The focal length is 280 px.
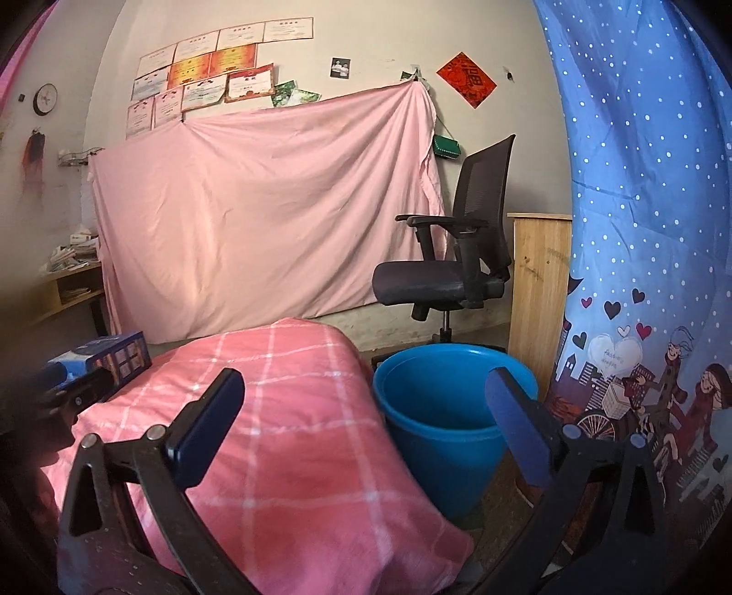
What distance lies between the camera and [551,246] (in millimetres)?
625

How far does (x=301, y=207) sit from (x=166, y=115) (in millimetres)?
1007

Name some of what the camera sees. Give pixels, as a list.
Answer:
- blue starred curtain [641, 229]
- wall clock [44, 99]

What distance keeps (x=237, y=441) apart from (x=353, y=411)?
0.443 ft

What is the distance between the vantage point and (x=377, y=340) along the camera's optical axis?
1.548 metres

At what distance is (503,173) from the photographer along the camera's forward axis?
29.42 inches

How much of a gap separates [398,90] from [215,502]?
1.667 meters

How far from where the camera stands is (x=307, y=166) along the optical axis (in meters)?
1.242

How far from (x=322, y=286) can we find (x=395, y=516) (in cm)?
122.9

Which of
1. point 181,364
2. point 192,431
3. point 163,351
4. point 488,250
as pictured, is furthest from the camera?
point 163,351

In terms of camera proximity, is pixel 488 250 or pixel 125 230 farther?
pixel 125 230

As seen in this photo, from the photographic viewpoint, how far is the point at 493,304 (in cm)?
159.1

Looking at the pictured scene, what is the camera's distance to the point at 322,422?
0.922ft

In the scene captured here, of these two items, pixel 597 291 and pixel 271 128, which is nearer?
pixel 597 291

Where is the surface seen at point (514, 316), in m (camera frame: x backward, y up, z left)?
(-0.820, -0.082, -0.502)

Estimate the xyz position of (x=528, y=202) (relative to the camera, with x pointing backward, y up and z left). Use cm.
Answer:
(-152.9, 57.7, -108.9)

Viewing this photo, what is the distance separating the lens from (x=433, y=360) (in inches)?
20.57

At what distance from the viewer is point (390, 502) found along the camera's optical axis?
179 millimetres
